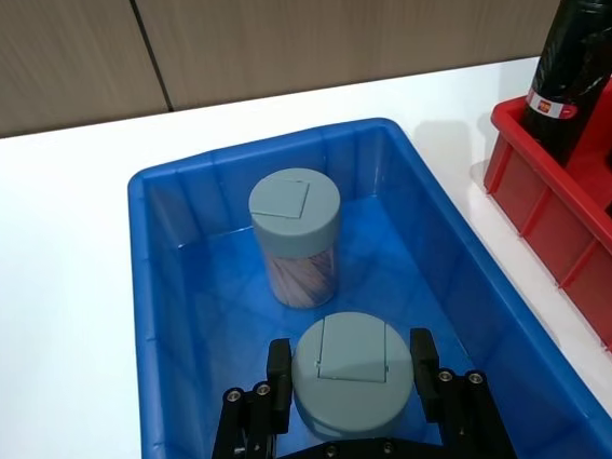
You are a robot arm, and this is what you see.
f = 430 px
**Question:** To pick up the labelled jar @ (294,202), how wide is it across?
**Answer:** 4.0 centimetres

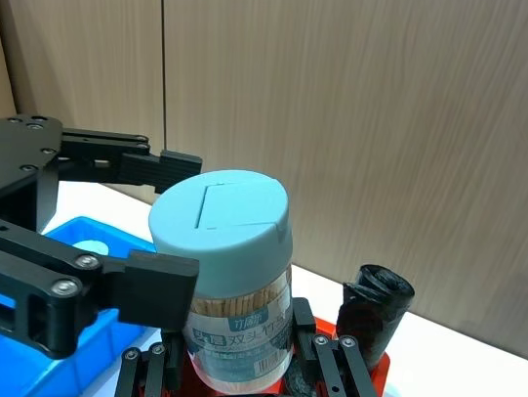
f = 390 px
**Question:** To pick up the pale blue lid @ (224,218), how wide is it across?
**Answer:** 4.1 centimetres

